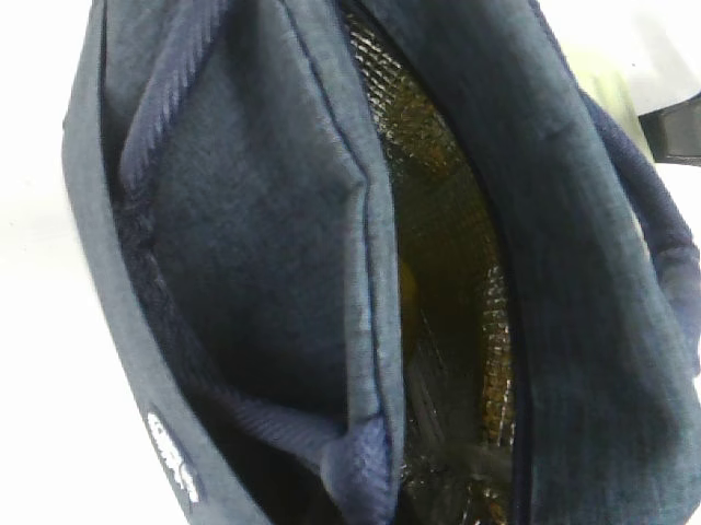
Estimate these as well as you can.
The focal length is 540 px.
Of the surface at (x=95, y=364) and the surface at (x=684, y=88), which one is farther from the camera? Answer: The surface at (x=684, y=88)
What is the depth value of the surface at (x=59, y=380) in cm? Answer: About 27.4 centimeters
Of the two, the surface at (x=690, y=38) and the surface at (x=7, y=33), which is closest to the camera? Answer: The surface at (x=7, y=33)
I want to know how far the surface at (x=9, y=352) is from the camera. Use cm. Answer: About 27.1 centimeters
Let me know the depth of the surface at (x=39, y=230). Use cm. Answer: About 28.5 centimeters
Let me check the distance from the surface at (x=59, y=380) to the surface at (x=690, y=38). Use cm. Answer: About 50.9 centimeters
I'd like to know the distance between the surface at (x=95, y=364) and the surface at (x=684, y=88). Use cm. Answer: About 45.7 centimeters
how far apart the surface at (x=39, y=230) and the surface at (x=9, y=352)
Use cm. Answer: About 6.4 centimeters
